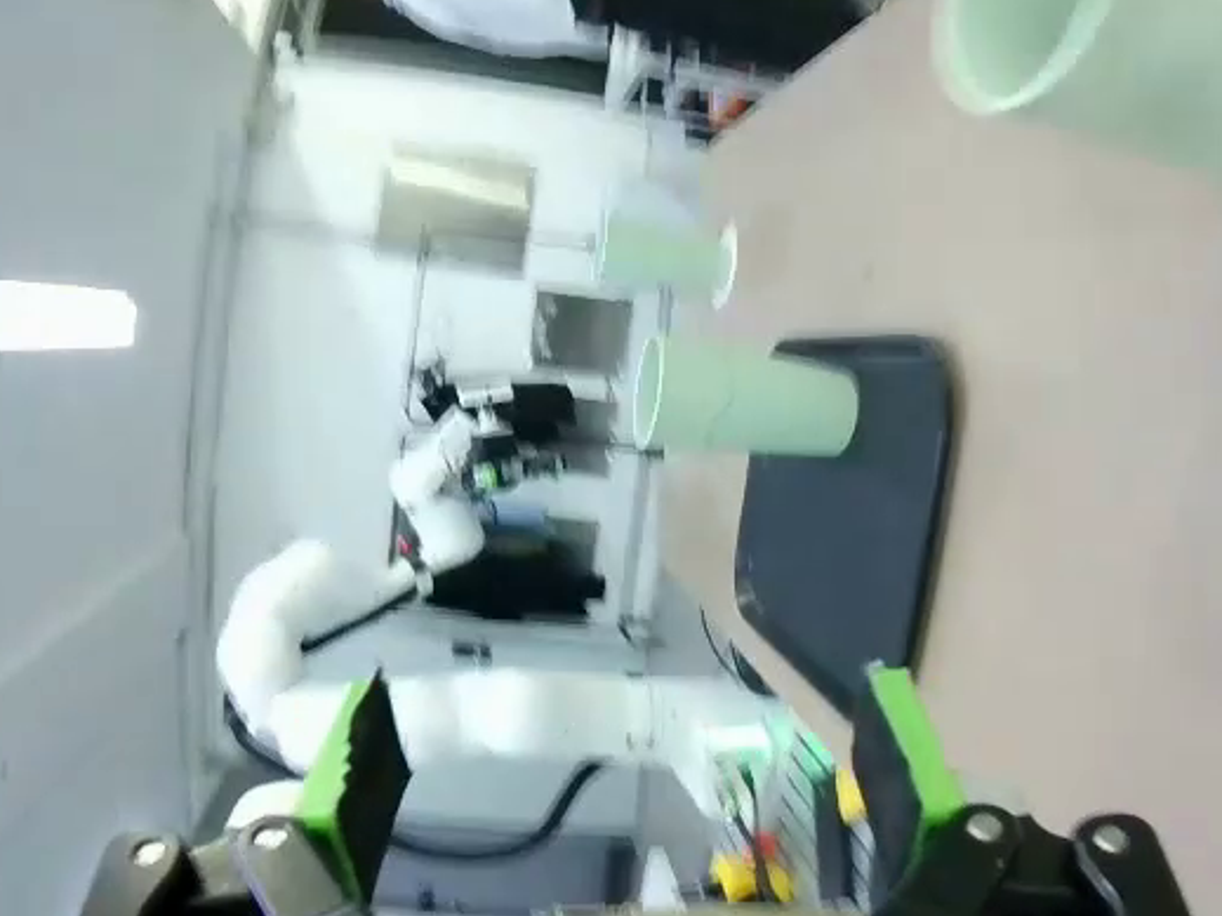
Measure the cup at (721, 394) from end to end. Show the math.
Real span ≈ 17.1 cm
Opposite edges: (635, 391), (859, 400)
Apparent span = sqrt((859 - 635)^2 + (400 - 391)^2) = 224 px
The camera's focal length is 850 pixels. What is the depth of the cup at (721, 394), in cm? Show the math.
Distance = focal length * real span / apparent span = 850 * 17.1 / 224 = 64.9 cm
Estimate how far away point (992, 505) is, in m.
0.45
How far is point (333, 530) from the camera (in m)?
4.27
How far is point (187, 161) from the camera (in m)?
3.45
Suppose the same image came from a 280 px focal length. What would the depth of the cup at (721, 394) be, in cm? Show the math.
Distance = focal length * real span / apparent span = 280 * 17.1 / 224 = 21.4 cm
